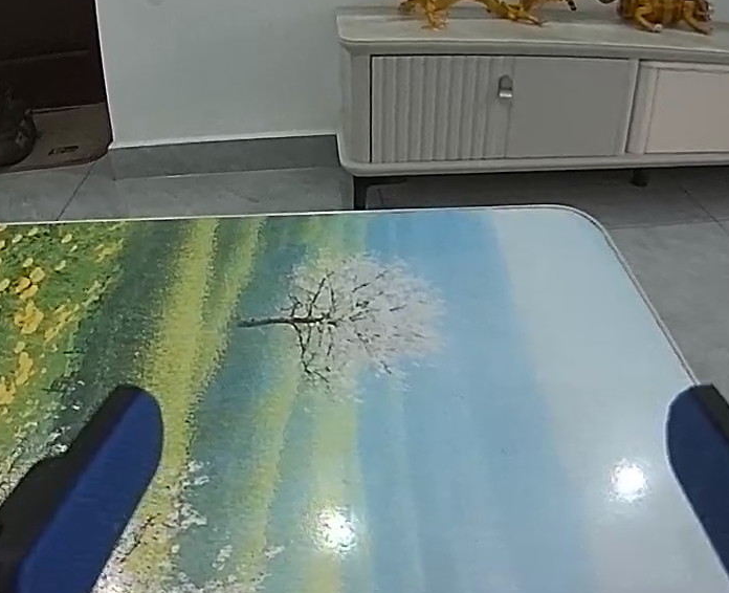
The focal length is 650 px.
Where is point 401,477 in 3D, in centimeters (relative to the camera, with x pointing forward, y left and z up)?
(29.1, -1.6, -8.4)

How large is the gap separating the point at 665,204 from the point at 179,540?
1473mm

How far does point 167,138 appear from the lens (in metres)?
1.578

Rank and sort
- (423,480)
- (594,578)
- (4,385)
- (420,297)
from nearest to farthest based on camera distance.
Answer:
(594,578)
(423,480)
(4,385)
(420,297)

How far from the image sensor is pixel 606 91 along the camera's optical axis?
4.130ft

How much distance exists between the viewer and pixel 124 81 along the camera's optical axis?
4.850 ft

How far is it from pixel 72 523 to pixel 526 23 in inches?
56.16

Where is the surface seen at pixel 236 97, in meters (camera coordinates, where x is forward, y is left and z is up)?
(1.521, 0.325, 0.484)

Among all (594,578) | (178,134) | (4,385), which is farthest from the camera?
(178,134)

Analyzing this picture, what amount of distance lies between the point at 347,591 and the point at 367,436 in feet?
0.286

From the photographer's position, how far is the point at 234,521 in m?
0.272

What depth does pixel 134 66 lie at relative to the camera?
1.458m

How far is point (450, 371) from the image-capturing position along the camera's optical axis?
13.70 inches

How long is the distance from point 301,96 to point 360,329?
1.268 m

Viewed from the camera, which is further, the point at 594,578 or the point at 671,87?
the point at 671,87

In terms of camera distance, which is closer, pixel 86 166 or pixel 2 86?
pixel 86 166

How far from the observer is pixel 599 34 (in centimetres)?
126.0

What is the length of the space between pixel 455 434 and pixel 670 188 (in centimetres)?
146.1

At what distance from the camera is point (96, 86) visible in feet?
6.689

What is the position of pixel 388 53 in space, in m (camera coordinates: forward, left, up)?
(1.175, -0.042, 0.464)

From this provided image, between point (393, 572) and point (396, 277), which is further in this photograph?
point (396, 277)

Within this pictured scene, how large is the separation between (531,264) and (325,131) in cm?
124.4

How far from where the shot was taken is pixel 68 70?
2003mm
